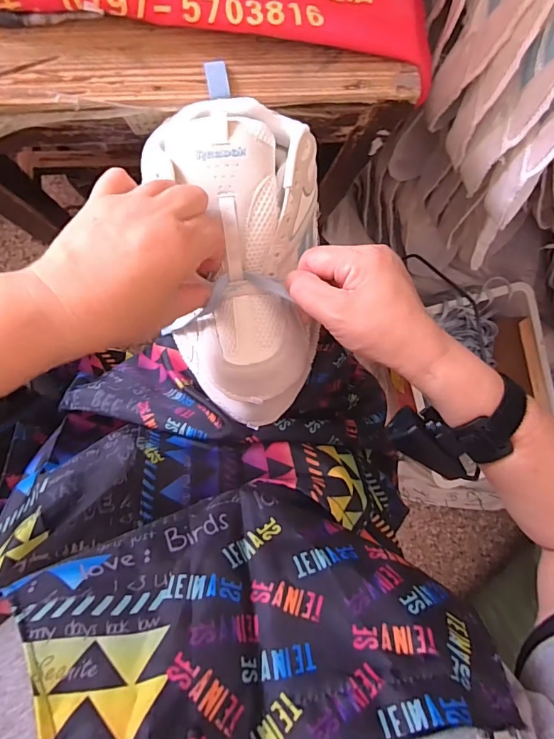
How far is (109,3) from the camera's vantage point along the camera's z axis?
0.30 metres

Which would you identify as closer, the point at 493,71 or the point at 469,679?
the point at 469,679

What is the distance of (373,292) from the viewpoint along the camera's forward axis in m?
0.29

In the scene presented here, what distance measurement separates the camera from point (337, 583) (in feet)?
0.77

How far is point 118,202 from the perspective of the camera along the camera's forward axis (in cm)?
25.7

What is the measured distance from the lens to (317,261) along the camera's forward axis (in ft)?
1.02

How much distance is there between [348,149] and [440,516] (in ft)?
2.50

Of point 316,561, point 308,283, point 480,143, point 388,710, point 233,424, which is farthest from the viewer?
point 480,143

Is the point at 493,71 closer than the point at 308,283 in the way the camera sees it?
No

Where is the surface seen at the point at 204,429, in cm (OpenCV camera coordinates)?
(-6.2, 5.1, 36.6)

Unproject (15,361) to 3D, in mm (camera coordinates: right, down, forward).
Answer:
(-131, -4, 217)

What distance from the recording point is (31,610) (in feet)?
0.67

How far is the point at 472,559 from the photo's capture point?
92.8 centimetres

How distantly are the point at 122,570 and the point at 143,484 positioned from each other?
10.4 cm

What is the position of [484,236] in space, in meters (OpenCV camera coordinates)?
(0.316, -0.202, 0.660)

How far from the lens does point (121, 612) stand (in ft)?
0.69

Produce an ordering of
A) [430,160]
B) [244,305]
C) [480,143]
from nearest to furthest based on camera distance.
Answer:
1. [244,305]
2. [480,143]
3. [430,160]

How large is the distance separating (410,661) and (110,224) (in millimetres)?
275

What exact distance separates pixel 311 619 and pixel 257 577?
35 millimetres

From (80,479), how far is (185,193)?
0.24 metres

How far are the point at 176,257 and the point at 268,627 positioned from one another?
20.6cm

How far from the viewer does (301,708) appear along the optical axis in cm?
19.3

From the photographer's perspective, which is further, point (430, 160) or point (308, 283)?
point (430, 160)
